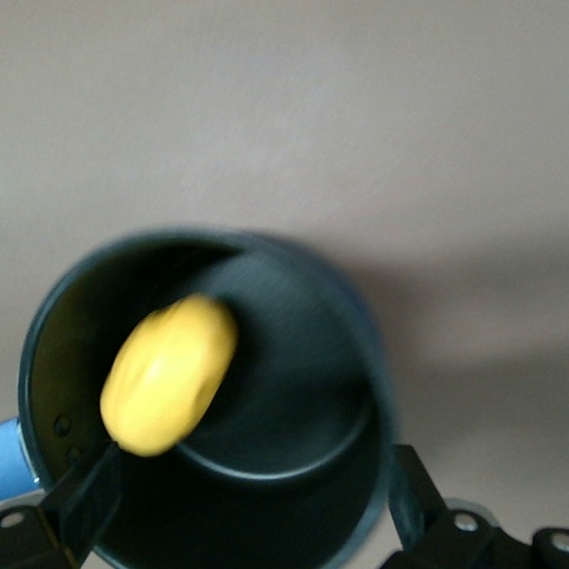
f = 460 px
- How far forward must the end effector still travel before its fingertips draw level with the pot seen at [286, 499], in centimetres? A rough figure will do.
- 6 centimetres
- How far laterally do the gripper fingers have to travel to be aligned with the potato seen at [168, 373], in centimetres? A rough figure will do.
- left: 4 centimetres
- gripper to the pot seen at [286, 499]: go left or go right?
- right
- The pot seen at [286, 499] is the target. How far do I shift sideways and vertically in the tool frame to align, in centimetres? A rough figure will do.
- right: 1 centimetre and down: 6 centimetres
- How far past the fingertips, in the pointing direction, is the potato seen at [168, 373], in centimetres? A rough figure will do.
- 4 centimetres
